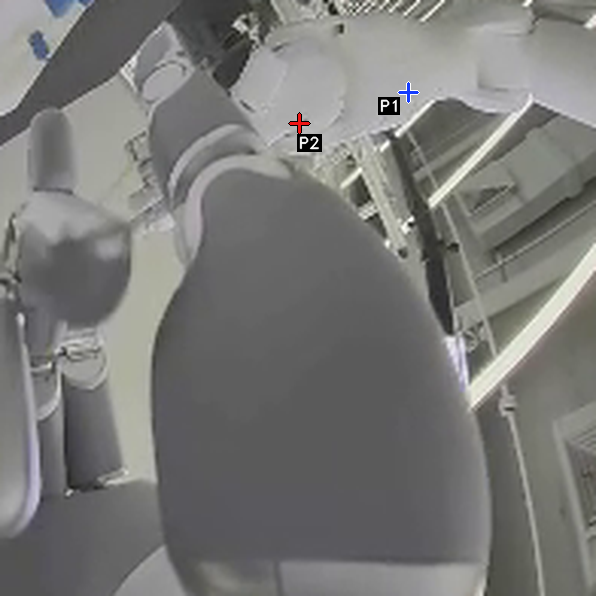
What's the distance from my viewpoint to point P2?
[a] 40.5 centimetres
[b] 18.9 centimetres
[a]
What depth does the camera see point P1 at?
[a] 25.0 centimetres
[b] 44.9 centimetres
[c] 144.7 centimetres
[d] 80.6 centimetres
[b]
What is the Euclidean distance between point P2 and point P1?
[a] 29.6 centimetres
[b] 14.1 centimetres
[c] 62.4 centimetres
[b]
